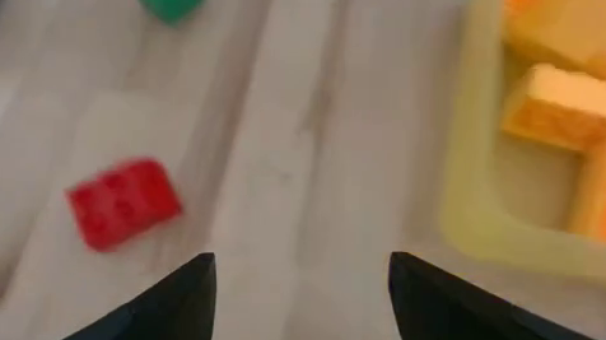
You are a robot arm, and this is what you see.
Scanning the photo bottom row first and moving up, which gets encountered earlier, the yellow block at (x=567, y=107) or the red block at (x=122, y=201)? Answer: the red block
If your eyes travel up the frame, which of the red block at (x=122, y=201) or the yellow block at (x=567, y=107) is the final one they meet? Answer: the yellow block
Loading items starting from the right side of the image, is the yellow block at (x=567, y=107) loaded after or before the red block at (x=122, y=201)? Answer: before
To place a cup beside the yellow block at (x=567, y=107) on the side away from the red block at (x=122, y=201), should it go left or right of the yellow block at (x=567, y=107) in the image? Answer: right
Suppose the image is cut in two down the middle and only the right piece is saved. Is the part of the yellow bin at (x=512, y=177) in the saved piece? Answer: yes
